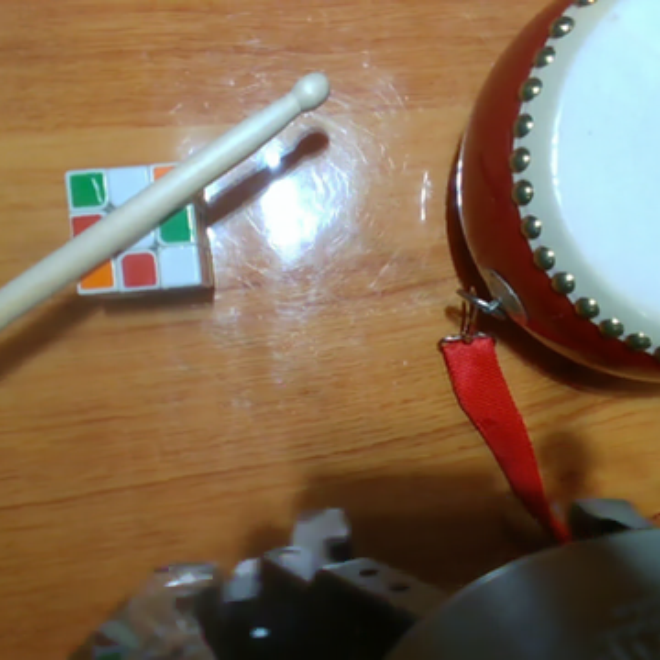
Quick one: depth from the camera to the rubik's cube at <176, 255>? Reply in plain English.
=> It's about 36.9 cm away.
